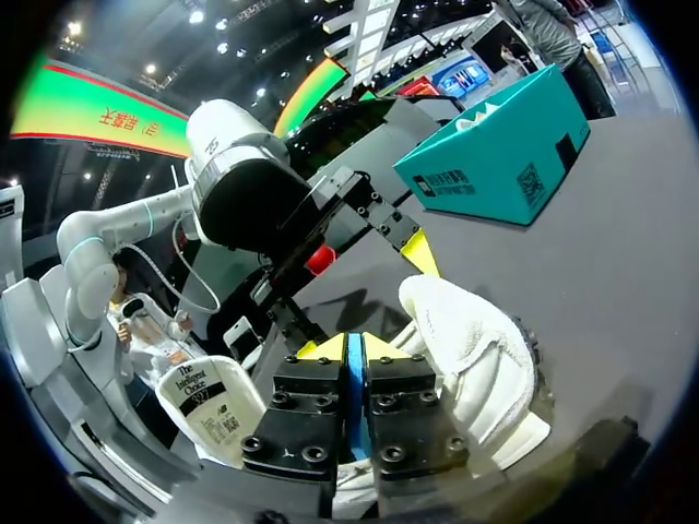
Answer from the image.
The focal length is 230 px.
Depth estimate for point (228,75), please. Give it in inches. 151.7 in.
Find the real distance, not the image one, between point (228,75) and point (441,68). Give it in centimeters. 640.2 cm.
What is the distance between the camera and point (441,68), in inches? 212.0 in.
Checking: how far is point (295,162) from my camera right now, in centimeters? 254.3 cm.
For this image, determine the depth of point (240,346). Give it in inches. 86.0 in.
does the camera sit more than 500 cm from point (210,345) No.
